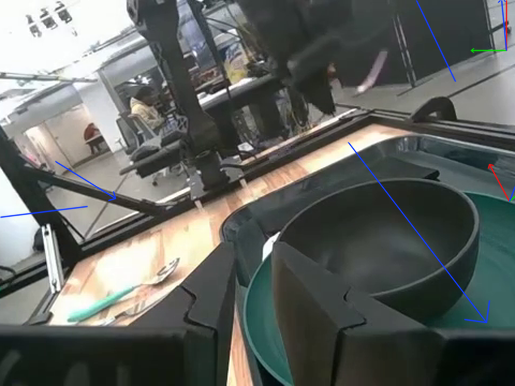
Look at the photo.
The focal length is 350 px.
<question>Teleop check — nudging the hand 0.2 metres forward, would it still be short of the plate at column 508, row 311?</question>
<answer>No</answer>
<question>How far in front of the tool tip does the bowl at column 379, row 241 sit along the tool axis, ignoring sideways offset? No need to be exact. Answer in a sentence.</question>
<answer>The bowl at column 379, row 241 lies ahead of the gripper tips, along the gripper axis, by 0.19 metres.</answer>
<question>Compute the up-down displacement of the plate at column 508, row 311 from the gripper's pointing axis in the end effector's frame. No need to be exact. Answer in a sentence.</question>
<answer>In the end effector frame, the vertical misalignment between the approach axis and the plate at column 508, row 311 is 0.11 metres down.</answer>
